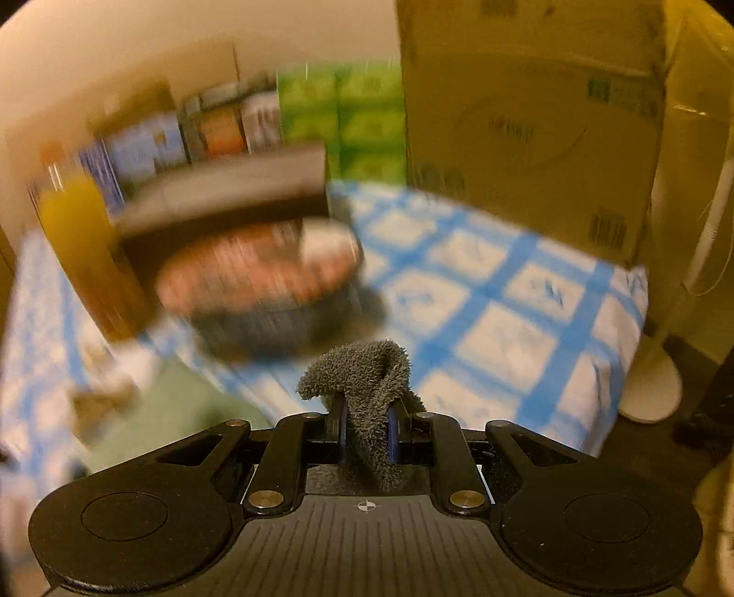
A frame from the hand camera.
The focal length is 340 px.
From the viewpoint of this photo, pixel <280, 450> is 7.5 cm away.
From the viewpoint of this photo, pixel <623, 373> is 30.3 cm away.
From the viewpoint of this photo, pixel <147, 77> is 109.6 cm away.
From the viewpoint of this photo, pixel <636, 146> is 28.0 cm away.
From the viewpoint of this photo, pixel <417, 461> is 8.8 cm away.
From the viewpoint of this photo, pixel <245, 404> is 25.7 cm away.
